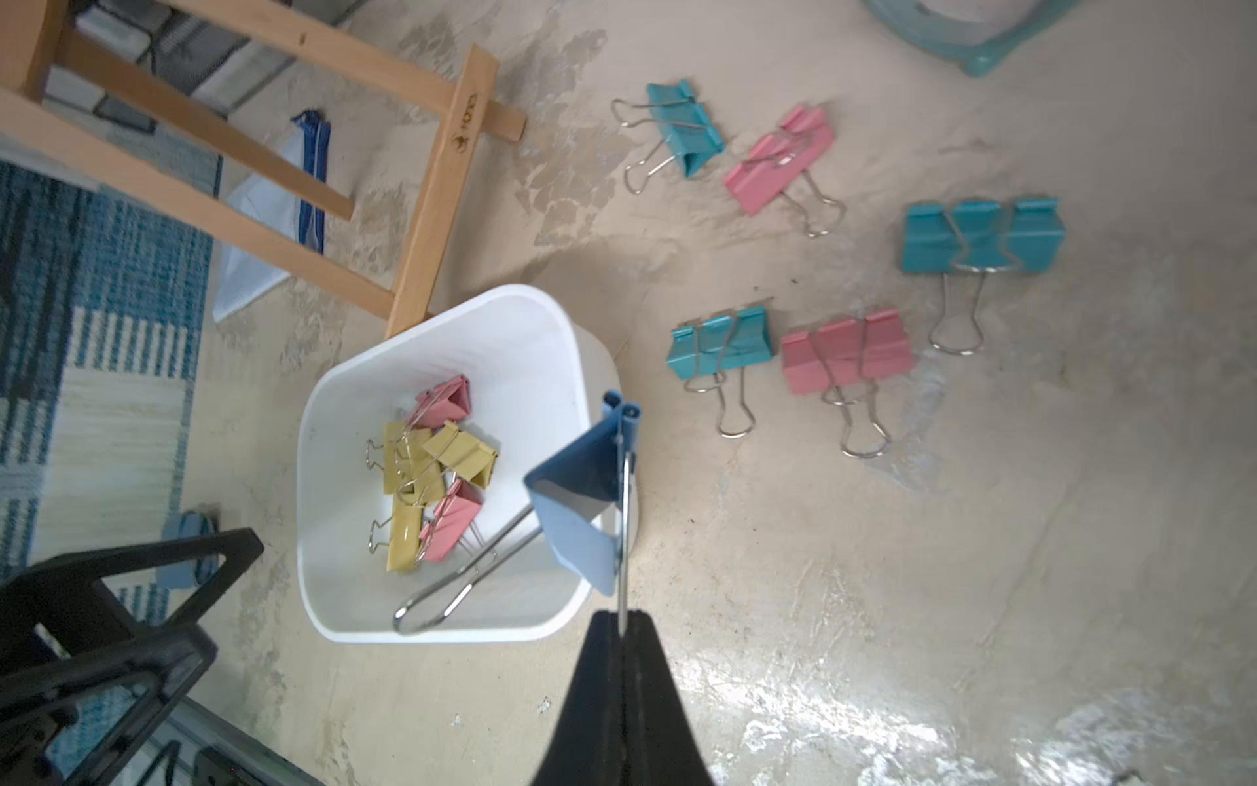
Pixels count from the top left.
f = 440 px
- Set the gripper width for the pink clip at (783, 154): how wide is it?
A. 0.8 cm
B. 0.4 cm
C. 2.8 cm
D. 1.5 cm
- C.
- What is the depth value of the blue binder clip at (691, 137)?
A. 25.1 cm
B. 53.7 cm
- A.
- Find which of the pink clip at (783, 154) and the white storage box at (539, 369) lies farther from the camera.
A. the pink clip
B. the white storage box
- B.
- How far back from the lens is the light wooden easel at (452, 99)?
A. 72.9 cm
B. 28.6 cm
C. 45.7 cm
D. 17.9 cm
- B.
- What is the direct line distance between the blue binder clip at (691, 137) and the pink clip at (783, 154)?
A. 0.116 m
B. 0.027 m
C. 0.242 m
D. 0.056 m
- D.
